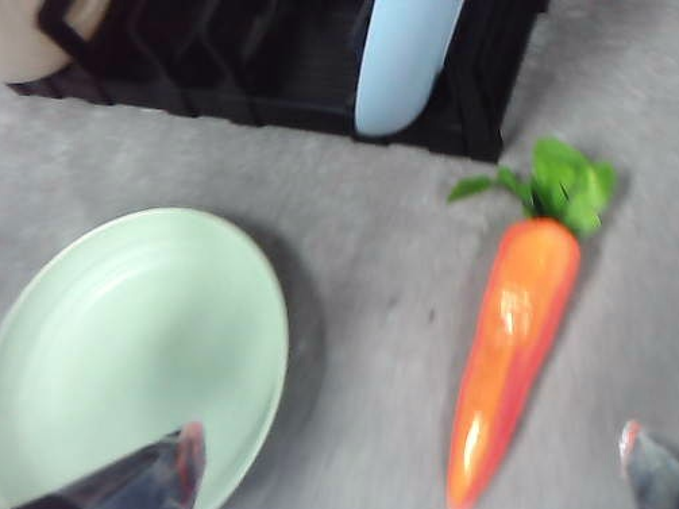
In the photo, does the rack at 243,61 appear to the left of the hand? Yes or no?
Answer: yes
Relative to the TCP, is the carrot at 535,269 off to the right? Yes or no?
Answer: yes
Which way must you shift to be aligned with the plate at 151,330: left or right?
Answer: left
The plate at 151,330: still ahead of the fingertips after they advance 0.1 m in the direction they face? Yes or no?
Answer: yes
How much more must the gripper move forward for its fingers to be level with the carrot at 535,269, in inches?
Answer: 6.2 in
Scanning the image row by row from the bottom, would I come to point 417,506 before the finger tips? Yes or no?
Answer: yes
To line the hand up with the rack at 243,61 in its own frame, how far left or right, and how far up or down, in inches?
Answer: left 4.2 in; up 3.4 in
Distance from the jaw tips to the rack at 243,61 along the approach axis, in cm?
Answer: 29.8 cm
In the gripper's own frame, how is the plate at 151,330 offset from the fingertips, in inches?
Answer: left 6.4 in; down 2.7 in; forward 9.1 in
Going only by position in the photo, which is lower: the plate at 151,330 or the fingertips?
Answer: the fingertips
